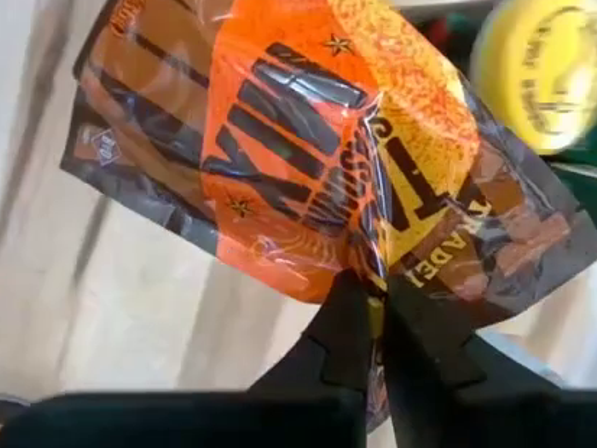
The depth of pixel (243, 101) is 9.6 cm.
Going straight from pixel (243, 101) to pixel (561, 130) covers 9.6 cm.
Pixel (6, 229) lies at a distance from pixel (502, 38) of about 18.6 cm.
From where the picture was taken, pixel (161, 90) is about 10.1 cm away.
